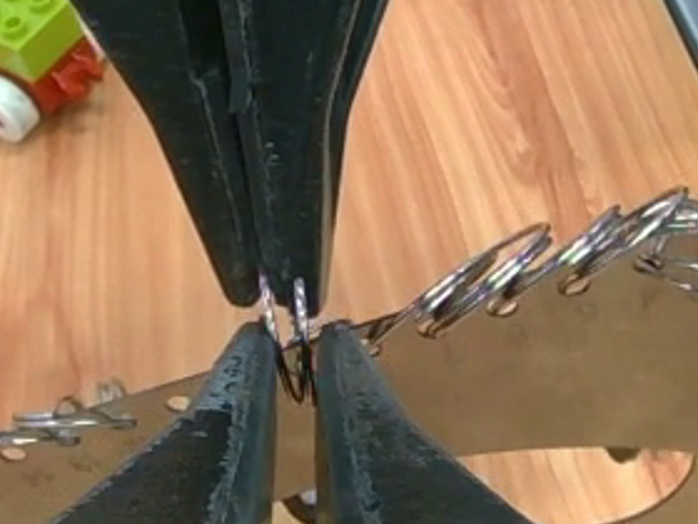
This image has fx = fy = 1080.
The surface at <250, 240>: less than 26 cm from camera? Answer yes or no.
=> Yes
The surface at <676, 16>: less than 73 cm from camera? Answer yes or no.
=> Yes
The surface at <689, 318>: less than 7 cm from camera? Answer yes or no.
=> No
The surface at <178, 318>: less than 67 cm from camera? Answer yes or no.
=> Yes
The surface at <641, 165>: less than 90 cm from camera? Answer yes or no.
=> Yes
The surface at <532, 422>: less than 7.2 cm from camera? Answer yes or no.
=> No
